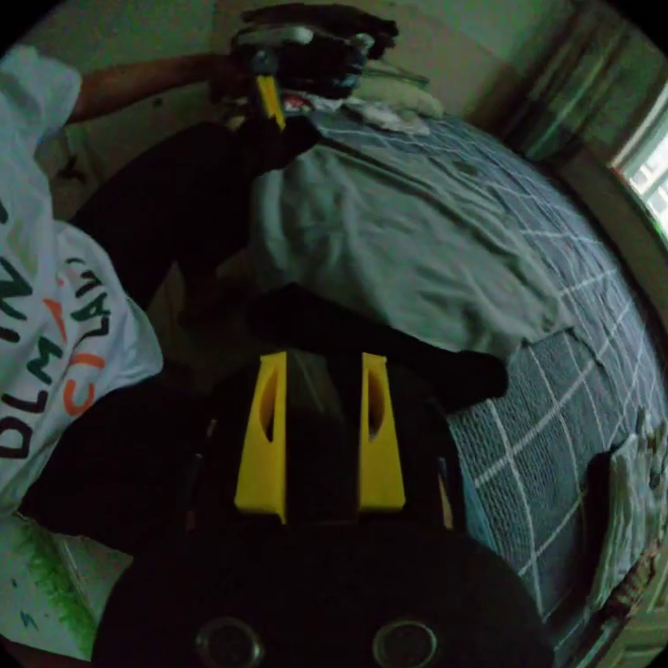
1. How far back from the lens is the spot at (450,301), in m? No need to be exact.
about 0.45 m
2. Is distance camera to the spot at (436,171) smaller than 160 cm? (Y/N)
Y
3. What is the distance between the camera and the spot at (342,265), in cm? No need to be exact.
about 42 cm
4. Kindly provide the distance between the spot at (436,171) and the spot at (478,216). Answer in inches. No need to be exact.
about 9 in
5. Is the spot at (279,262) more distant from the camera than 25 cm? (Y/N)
Y
